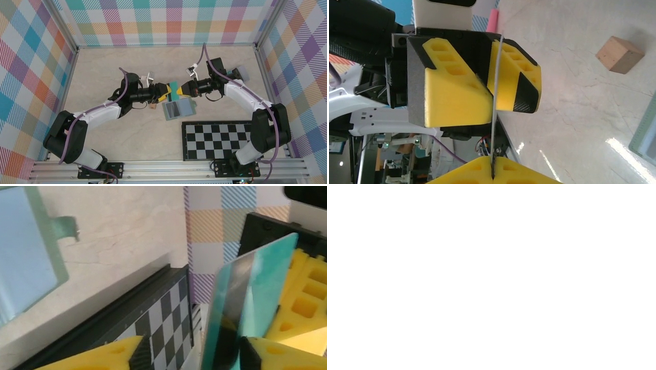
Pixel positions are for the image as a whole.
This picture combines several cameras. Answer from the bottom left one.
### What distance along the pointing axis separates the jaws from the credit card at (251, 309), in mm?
8 millimetres

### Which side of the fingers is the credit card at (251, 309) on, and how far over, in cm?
Right: 2.0 centimetres

